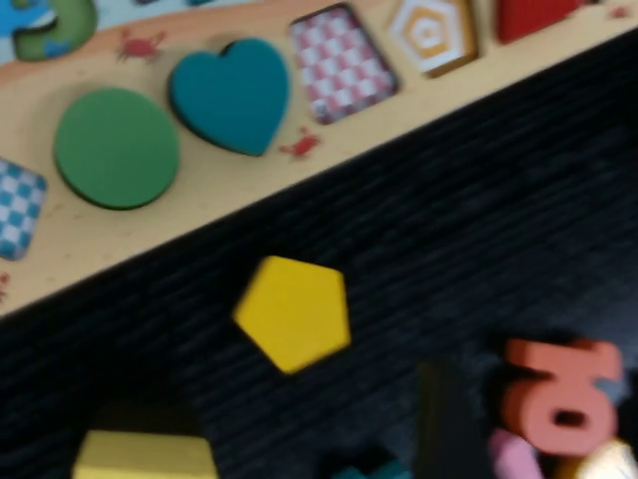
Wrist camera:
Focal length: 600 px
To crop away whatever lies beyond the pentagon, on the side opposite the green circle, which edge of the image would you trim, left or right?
right
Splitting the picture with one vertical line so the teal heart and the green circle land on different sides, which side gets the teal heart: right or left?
right
